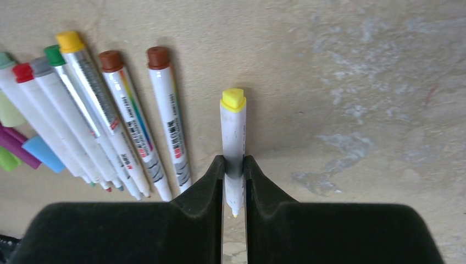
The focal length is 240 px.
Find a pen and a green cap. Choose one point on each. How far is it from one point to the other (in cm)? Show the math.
Pen: at (160, 74), depth ≈ 11.1 cm
Green cap: at (52, 50), depth ≈ 11.4 cm
Offset across the image ≈ 5.6 cm
Depth offset = 11.4 - 11.1 = 0.3 cm
Straight-line distance = sqrt(offset across the image^2 + depth offset^2) = sqrt(5.6^2 + 0.3^2) = 5.6 cm
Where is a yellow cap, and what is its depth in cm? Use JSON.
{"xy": [68, 39], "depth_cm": 10.9}
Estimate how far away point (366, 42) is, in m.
0.098
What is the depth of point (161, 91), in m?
0.118
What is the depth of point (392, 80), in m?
0.107
